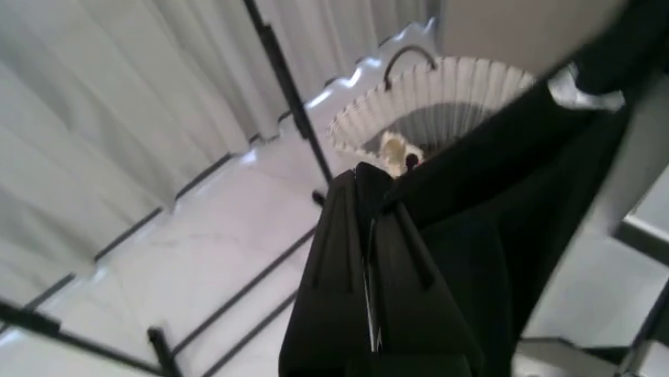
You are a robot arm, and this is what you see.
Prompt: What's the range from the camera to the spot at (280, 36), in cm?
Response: About 146.6 cm.

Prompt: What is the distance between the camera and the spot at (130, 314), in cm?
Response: 123.9 cm.

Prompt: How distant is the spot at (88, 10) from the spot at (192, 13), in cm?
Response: About 31.2 cm apart.

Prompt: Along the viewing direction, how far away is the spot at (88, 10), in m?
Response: Close to 1.046 m.

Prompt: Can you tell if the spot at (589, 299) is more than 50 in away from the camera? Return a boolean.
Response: False

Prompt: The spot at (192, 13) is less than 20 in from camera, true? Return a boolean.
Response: False

